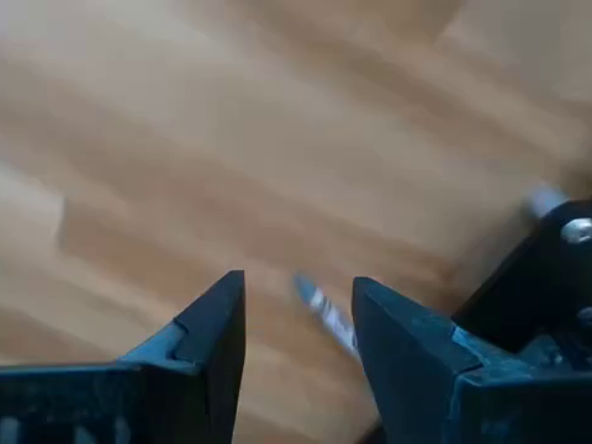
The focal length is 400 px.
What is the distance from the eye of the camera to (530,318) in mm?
167

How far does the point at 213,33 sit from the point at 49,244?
13.4 cm

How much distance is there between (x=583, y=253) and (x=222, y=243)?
14.6 centimetres

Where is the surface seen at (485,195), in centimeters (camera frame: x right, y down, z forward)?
(8.0, -1.1, 17.5)

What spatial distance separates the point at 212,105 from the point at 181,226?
60 mm

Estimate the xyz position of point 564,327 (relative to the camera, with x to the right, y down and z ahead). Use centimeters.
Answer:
(10.5, 4.1, 16.3)

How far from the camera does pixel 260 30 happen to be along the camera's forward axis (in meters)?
0.148

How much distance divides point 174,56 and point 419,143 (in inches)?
4.09

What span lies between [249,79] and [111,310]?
0.477 feet

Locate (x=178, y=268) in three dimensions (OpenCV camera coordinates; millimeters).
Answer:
(-60, 23, 199)

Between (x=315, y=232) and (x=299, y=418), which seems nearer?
(x=315, y=232)

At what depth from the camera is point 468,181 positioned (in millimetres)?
172

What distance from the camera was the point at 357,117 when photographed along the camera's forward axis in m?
0.162

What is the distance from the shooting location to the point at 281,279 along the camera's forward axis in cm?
19.9

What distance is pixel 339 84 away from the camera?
15.6 cm

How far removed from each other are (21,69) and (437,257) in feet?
0.650

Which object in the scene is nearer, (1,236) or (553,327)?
(553,327)

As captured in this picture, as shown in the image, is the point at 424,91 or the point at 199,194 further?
the point at 199,194

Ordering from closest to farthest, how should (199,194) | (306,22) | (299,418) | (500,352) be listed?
1. (500,352)
2. (306,22)
3. (199,194)
4. (299,418)

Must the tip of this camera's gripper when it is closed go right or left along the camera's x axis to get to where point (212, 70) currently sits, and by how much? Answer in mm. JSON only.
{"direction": "left", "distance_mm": 36}

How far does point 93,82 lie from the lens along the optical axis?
15.9 centimetres

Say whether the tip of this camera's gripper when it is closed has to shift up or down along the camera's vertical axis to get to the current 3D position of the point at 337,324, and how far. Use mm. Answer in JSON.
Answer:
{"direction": "down", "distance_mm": 35}

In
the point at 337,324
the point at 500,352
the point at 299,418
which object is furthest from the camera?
the point at 299,418

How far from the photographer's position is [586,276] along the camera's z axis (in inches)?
6.17

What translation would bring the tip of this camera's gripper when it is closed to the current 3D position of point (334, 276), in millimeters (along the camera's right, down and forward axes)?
(15, 8, 87)

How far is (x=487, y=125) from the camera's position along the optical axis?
0.529 feet

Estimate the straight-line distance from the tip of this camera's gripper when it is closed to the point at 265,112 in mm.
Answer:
83
